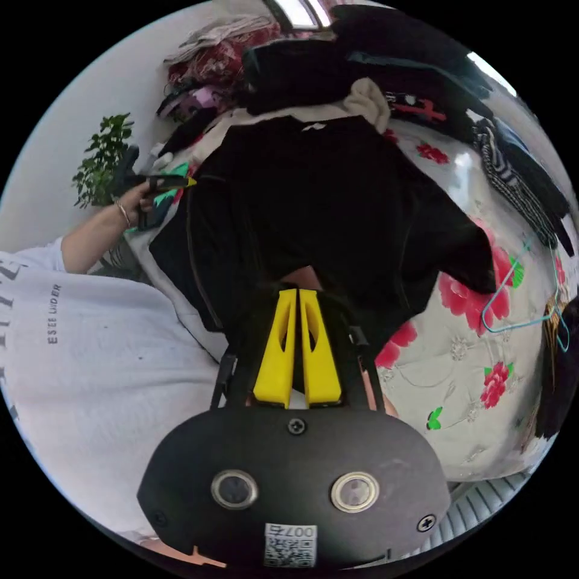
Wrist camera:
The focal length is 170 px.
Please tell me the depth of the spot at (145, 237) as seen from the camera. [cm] 38.7 centimetres
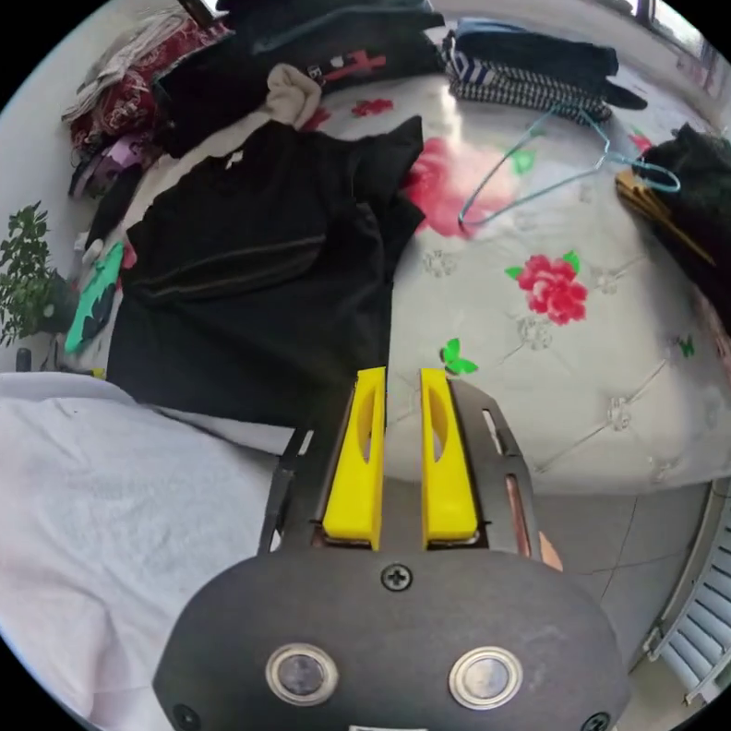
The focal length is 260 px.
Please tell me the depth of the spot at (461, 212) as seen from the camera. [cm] 24.5 centimetres
